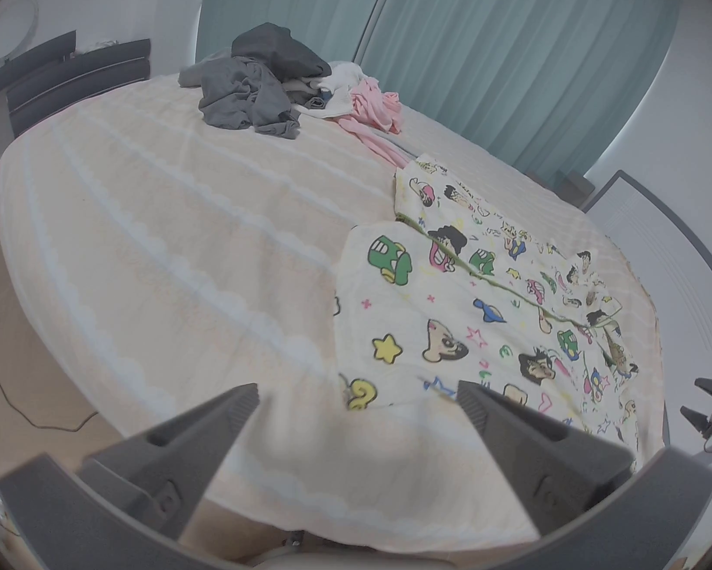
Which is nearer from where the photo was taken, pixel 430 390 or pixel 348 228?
pixel 430 390

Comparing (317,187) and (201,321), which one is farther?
(317,187)

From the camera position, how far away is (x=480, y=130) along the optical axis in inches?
45.06

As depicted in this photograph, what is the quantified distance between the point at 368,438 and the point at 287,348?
0.07 m

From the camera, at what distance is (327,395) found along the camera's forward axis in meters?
0.13

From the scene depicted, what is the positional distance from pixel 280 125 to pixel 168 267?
28.6cm

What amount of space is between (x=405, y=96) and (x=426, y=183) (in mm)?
1330

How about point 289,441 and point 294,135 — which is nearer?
point 289,441

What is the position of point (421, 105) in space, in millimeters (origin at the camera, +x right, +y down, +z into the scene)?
(417, -1141, 1150)

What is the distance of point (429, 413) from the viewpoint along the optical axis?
140 millimetres

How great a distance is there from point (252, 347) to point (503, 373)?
20.2 centimetres

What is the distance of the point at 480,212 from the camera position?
35.1cm

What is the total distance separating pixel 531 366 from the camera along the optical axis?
0.621 ft

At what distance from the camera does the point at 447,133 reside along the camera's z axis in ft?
2.80

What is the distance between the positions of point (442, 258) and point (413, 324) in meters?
0.10

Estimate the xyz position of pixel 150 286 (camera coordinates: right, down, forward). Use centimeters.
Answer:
(-14.4, 0.3, 12.4)

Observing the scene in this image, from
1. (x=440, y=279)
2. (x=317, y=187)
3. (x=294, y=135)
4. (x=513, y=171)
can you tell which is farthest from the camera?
(x=513, y=171)

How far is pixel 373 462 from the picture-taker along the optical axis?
4.53 inches

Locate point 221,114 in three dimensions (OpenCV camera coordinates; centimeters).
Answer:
(-21.3, -26.7, 26.5)

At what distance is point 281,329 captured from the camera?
0.466 ft

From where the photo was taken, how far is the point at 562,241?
0.53 meters

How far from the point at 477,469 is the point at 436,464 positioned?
0.04 meters

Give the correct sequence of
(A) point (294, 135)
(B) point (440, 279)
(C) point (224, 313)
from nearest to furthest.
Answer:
(C) point (224, 313) < (B) point (440, 279) < (A) point (294, 135)
